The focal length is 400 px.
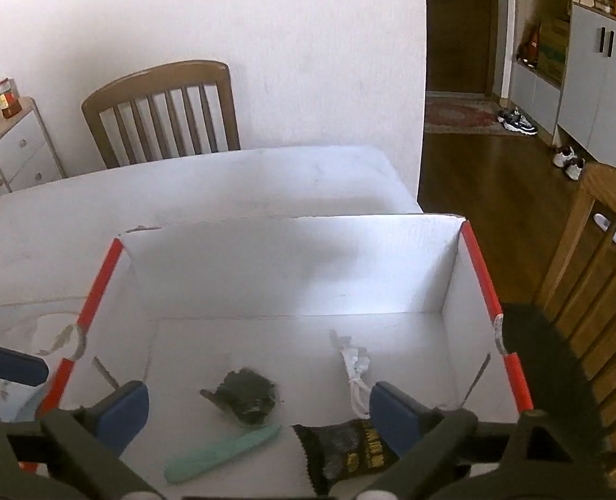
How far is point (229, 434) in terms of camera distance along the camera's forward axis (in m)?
0.28

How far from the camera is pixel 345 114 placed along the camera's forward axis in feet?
4.13

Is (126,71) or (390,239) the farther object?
(126,71)

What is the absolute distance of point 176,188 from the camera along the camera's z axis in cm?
55.4

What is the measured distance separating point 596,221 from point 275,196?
6.131ft

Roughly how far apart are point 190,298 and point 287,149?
34.1cm

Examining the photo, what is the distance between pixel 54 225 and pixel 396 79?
1.07 metres

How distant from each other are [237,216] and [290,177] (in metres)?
0.10

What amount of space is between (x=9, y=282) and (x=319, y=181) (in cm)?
45.4

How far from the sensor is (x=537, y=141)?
2294mm

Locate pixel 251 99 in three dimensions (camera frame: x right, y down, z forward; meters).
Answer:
(-0.168, -0.482, 1.198)

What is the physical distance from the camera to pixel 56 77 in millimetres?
1042

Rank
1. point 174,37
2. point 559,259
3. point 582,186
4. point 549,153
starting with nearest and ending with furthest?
point 582,186
point 559,259
point 174,37
point 549,153

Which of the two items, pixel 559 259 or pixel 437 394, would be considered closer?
pixel 437 394

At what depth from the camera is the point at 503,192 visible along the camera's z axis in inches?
73.42

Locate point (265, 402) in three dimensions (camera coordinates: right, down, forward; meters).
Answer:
(-0.031, 0.113, 0.281)

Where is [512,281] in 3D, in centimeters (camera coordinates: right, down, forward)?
(80.8, 10.3, 142.1)

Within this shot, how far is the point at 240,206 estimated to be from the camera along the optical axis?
508 millimetres

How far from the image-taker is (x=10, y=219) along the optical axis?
55.5 centimetres

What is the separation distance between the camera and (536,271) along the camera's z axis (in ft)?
4.75

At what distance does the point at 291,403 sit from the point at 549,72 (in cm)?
265.8

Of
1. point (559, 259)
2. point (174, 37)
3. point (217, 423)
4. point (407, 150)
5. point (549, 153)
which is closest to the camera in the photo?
point (217, 423)

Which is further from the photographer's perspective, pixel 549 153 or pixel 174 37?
pixel 549 153
